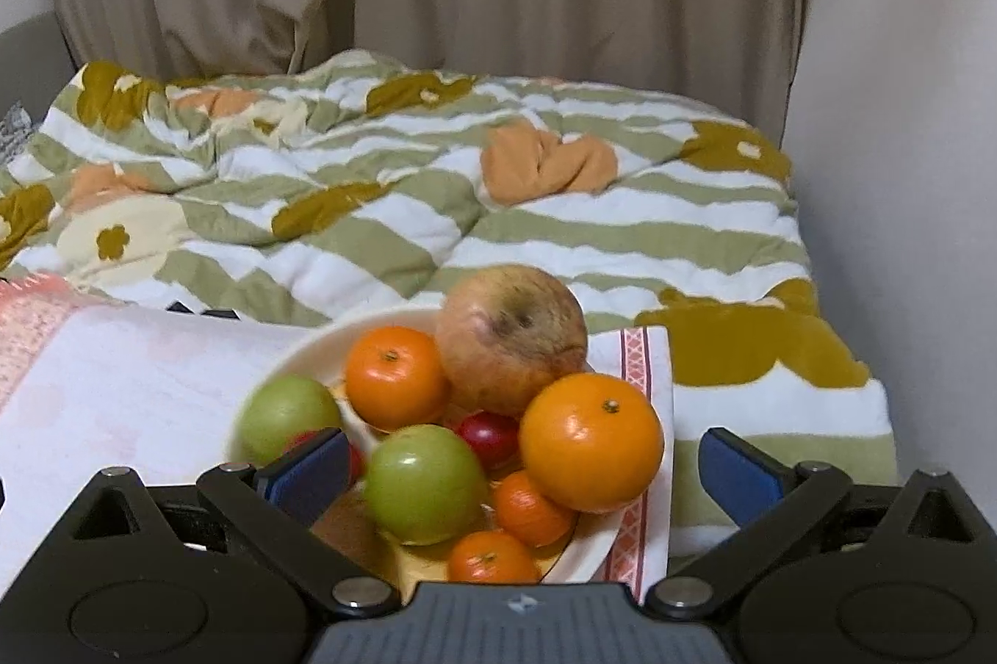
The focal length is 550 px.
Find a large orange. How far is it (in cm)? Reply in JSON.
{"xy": [591, 440], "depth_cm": 20.5}
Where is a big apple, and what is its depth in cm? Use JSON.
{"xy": [513, 337], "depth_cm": 23.7}
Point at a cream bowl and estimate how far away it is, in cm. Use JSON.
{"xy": [308, 346], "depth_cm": 29.4}
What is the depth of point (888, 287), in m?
0.698
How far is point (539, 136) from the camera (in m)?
0.877
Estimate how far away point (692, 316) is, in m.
0.507
